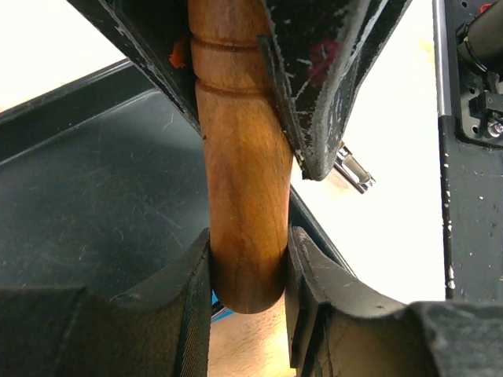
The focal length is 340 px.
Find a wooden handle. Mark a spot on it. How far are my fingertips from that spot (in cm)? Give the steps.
Where the fingertips would meet: pixel (254, 232), depth ≈ 14.9 cm
Wooden handle: pixel (245, 145), depth ≈ 9.1 cm
Ahead = object depth - fingertip depth = 9.1 - 14.9 = -5.8 cm
Right of the fingertips ≈ -0.2 cm
Down from the fingertips ≈ -3.1 cm
Straight-line distance = sqrt(ahead^2 + right^2 + down^2) = sqrt((-5.8)^2 + (-0.2)^2 + (-3.1)^2) = 6.6 cm
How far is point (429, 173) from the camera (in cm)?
29.1
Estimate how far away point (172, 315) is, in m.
0.061
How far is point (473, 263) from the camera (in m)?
0.278
